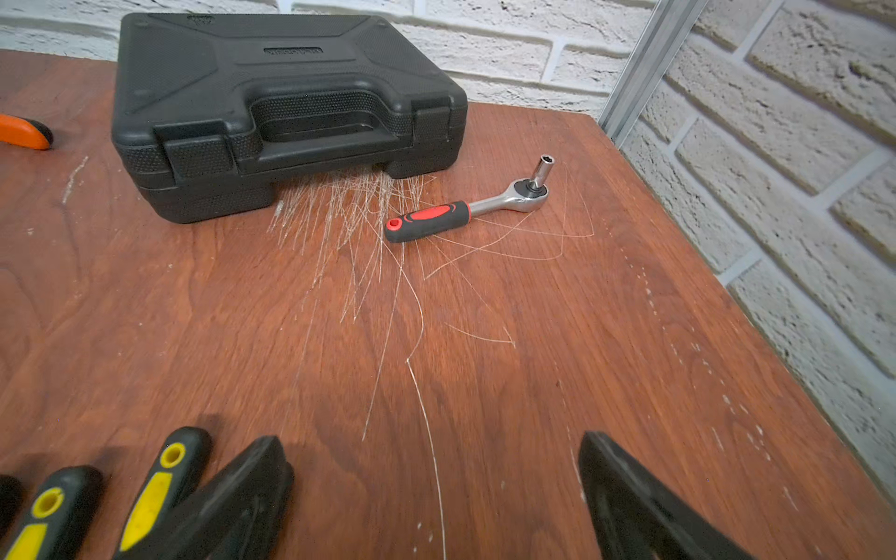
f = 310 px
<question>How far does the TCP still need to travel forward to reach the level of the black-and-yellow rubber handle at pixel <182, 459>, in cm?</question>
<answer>1.6 cm.</answer>
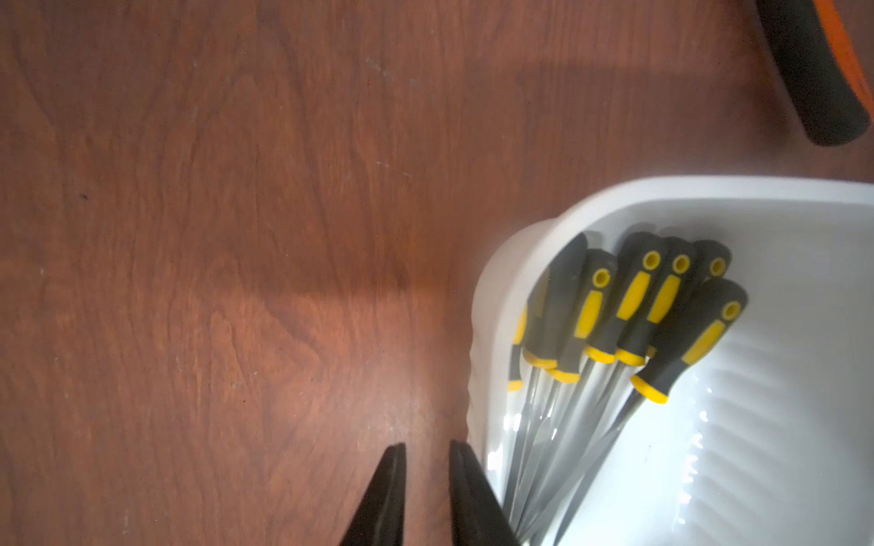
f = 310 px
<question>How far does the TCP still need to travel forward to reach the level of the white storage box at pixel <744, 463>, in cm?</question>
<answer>4.5 cm.</answer>
